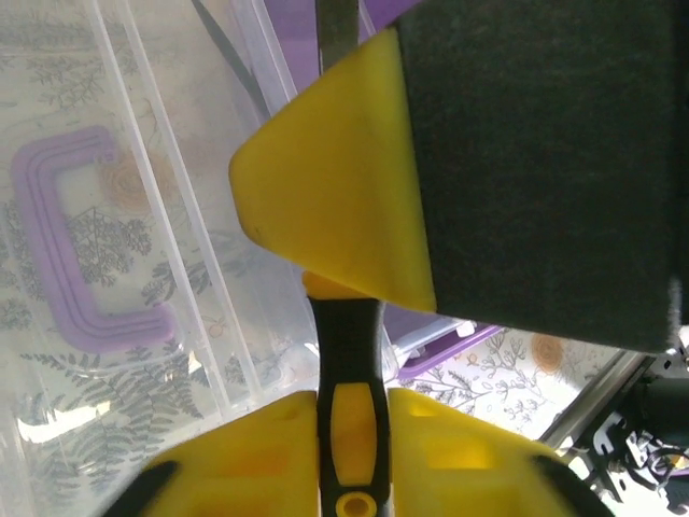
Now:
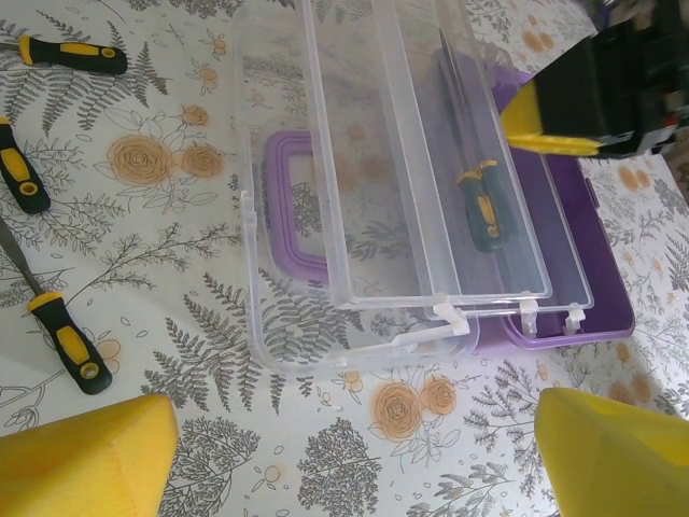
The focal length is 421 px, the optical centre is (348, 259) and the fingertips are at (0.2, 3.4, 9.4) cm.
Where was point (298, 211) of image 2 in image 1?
[92, 253]
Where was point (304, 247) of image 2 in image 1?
[108, 303]
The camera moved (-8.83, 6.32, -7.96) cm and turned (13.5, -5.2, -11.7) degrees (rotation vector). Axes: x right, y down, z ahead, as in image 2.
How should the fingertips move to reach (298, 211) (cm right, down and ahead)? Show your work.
In image 1: (92, 253)
Lens distortion: small
Corrected for the turn = (92, 253) rotated by (-13.5, 5.2, 11.7) degrees = (136, 304)
Disparity in x = 136 - 298 = -162 px
Pixels from centre = 136 - 348 = -212 px
Depth = (focal length × move right - pixels from centre × move ahead) / disparity = (421 × (-8.83) - (-212) × (-7.96)) / (-162) = (-3717.43 - 1687.52) / (-162) = -5404.95 / (-162) = 33.4 cm
Right of the camera = (x - centre x) × depth / focal length = (298 - 348) × 33.4 / 421 = -4.0 cm
Down from the camera = (y - centre y) × depth / focal length = (211 - 259) × 33.4 / 421 = -3.8 cm
Offset = (right, down, depth) - fingertips = (-4.0, -3.8, 33.4) - (0.2, 3.4, 9.4) = (-4.2, -7.2, 24.0) cm
Would closing now pinch that exact spot? no
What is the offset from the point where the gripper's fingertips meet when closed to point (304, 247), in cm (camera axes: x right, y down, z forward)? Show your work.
In image 1: (108, 303)
Lens distortion: small
Corrected for the turn = (108, 303) rotated by (-13.5, 5.2, 11.7) degrees = (134, 356)
Disparity in x = 134 - 304 = -170 px
Pixels from centre = 134 - 348 = -214 px
Depth = (focal length × move right - pixels from centre × move ahead) / disparity = (421 × (-8.83) - (-214) × (-7.96)) / (-170) = (-3717.43 - 1703.44) / (-170) = -5420.87 / (-170) = 31.9 cm
Right of the camera = (x - centre x) × depth / focal length = (304 - 348) × 31.9 / 421 = -3.3 cm
Down from the camera = (y - centre y) × depth / focal length = (247 - 259) × 31.9 / 421 = -0.9 cm
Offset = (right, down, depth) - fingertips = (-3.3, -0.9, 31.9) - (0.2, 3.4, 9.4) = (-3.5, -4.3, 22.5) cm
Would closing now pinch that exact spot? no
